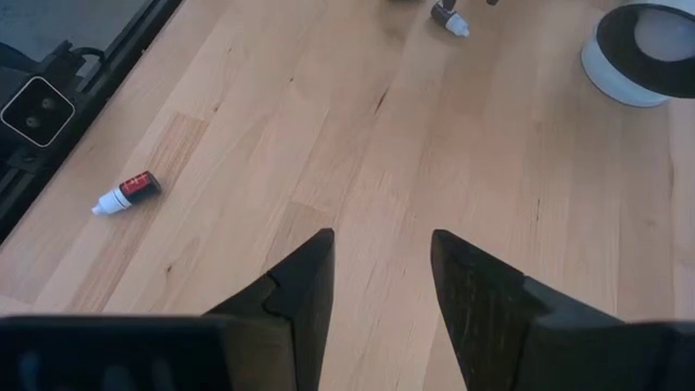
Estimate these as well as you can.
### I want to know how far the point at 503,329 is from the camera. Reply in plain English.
Its depth is about 65 millimetres.

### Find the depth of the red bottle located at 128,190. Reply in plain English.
The red bottle located at 128,190 sits about 261 millimetres away.

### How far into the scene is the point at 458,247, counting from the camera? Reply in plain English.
It's roughly 91 millimetres from the lens.

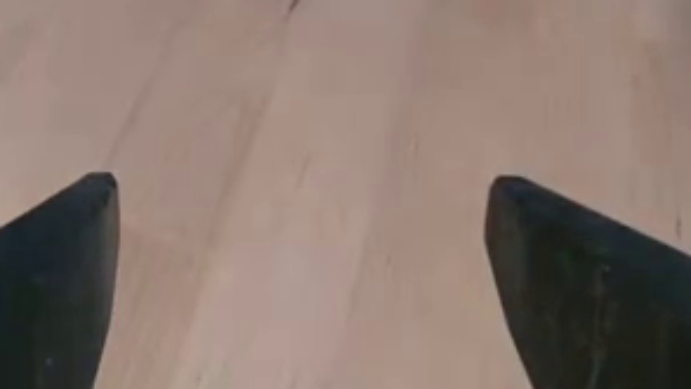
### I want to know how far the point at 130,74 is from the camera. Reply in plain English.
Its depth is about 274 millimetres.

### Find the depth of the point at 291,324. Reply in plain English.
The point at 291,324 sits about 250 millimetres away.

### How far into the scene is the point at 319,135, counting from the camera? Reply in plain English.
It's roughly 284 millimetres from the lens.

